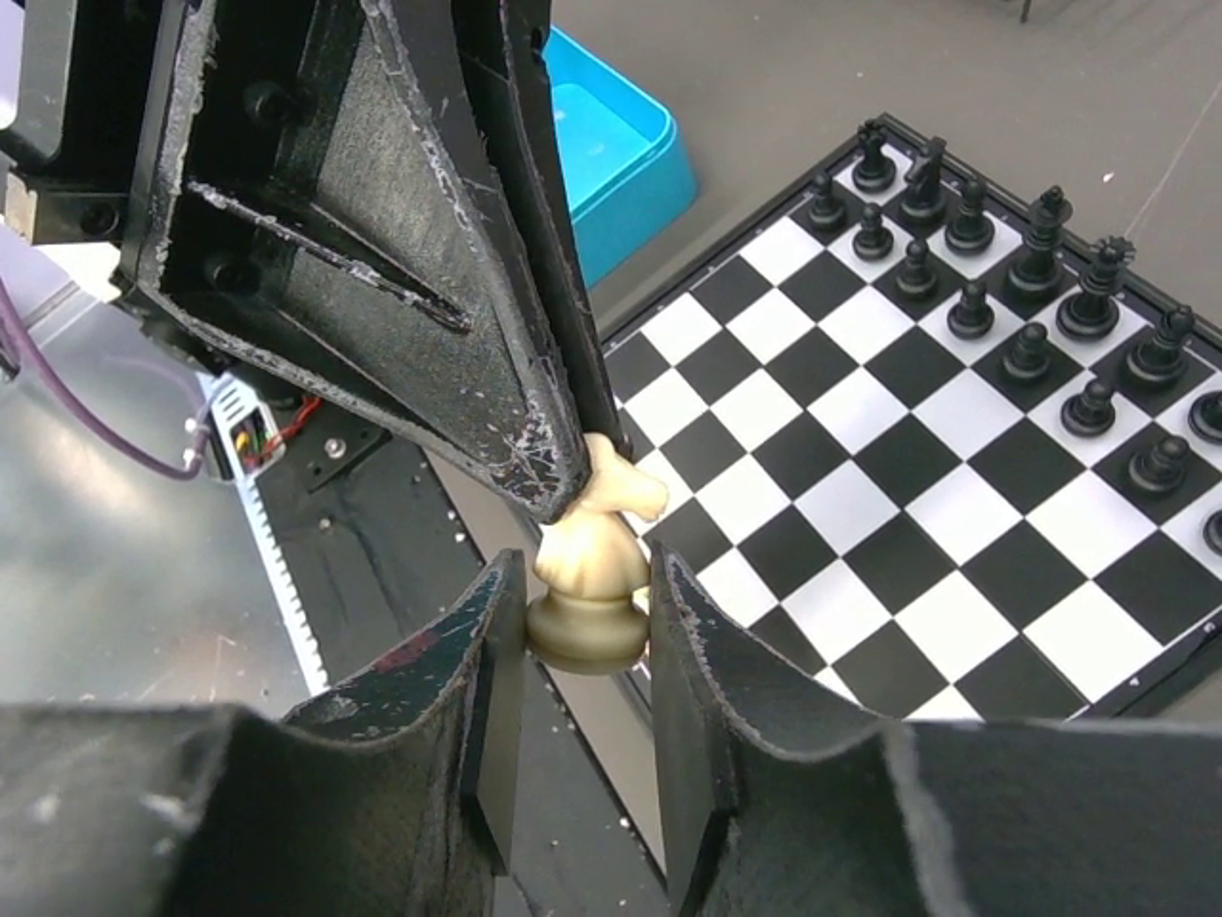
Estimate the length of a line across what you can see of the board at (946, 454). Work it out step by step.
True span ≈ 30.3 cm
Edges: (691, 269), (1205, 643)
Apparent span = √((1205 − 691)² + (643 − 269)²) = 636 px
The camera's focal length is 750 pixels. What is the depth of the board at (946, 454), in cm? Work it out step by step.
Distance = focal length × true span / apparent span = 750 × 30.3 / 636 = 35.7 cm
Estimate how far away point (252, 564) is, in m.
0.493
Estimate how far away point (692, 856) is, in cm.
8.6
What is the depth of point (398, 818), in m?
0.052
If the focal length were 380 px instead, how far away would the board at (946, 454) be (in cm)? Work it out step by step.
Distance = focal length × true span / apparent span = 380 × 30.3 / 636 = 18.1 cm
